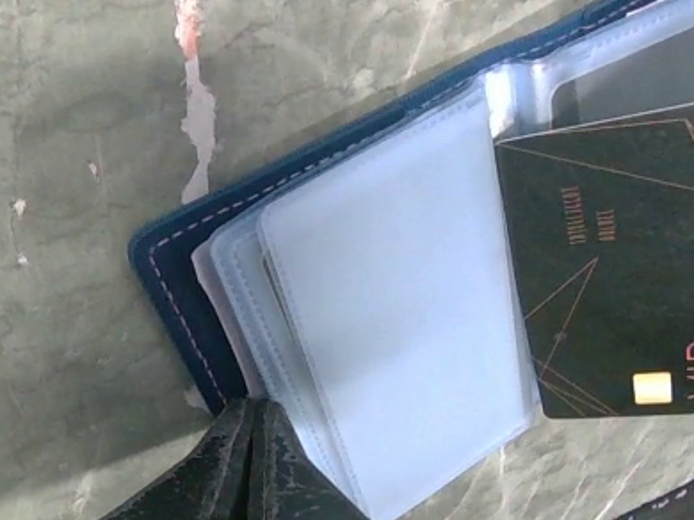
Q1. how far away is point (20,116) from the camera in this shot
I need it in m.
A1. 0.106 metres.

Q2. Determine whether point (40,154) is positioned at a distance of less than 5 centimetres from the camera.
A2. No.

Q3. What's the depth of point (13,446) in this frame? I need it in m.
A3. 0.125 metres.

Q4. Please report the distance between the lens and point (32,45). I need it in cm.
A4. 10.3 centimetres.

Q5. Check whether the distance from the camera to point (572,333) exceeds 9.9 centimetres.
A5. Yes.

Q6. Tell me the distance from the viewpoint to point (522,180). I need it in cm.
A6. 15.3 centimetres.

